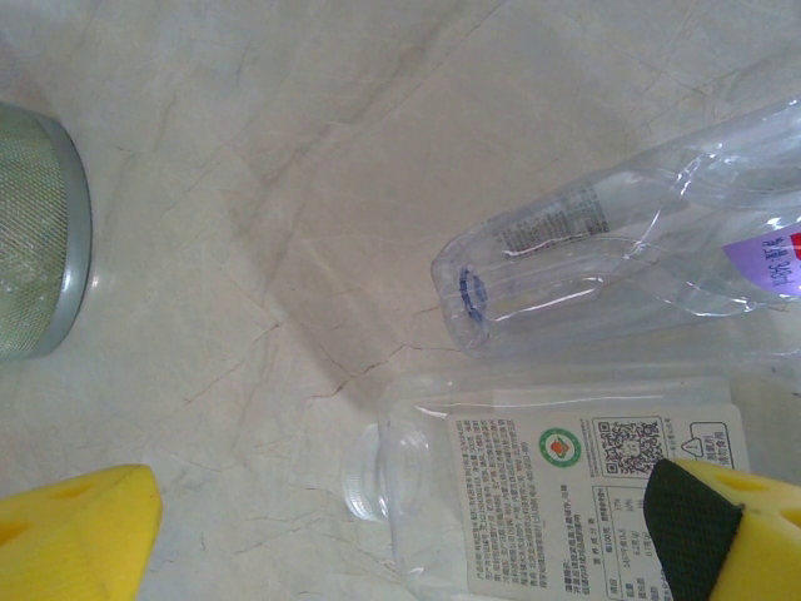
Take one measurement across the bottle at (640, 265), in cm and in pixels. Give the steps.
Actual span ~ 6.2 cm
Endpoints: (608, 171), (662, 327)
Span in pixels = sqrt((662 - 608)**2 + (327 - 171)**2) = 165 px
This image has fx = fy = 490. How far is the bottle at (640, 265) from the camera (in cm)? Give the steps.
Distance = focal length * actual span / span in pixels = 490 * 6.2 / 165 = 18.4 cm
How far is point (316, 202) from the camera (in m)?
0.264
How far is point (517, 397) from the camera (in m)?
0.158
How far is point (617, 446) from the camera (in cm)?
14.0
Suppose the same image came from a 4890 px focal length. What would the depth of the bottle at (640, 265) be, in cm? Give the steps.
Distance = focal length * actual span / span in pixels = 4890 * 6.2 / 165 = 183.7 cm
